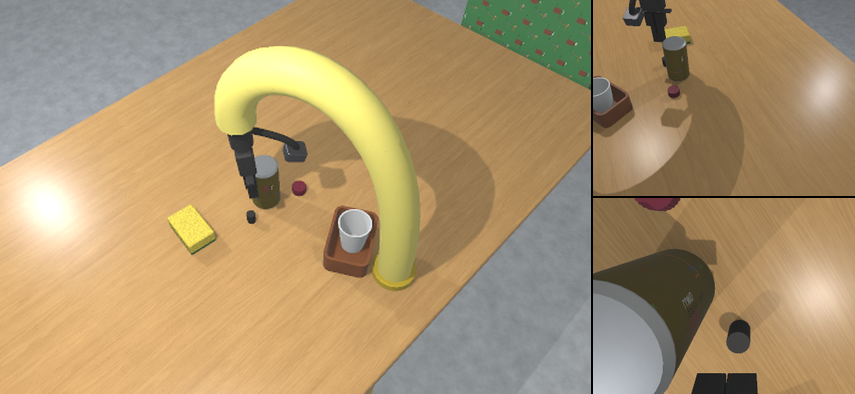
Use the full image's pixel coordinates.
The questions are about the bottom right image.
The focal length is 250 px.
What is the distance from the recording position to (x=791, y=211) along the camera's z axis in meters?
0.195

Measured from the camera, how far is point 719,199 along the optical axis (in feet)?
0.654

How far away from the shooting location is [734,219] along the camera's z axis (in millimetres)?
202

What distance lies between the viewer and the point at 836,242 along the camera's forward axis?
7.78 inches

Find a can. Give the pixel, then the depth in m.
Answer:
(623, 331), 0.104 m

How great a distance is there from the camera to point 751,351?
0.775ft

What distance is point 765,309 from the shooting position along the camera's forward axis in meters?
0.222

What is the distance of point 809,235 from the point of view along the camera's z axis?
0.199 metres

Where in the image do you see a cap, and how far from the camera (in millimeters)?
(739, 336), 204 millimeters
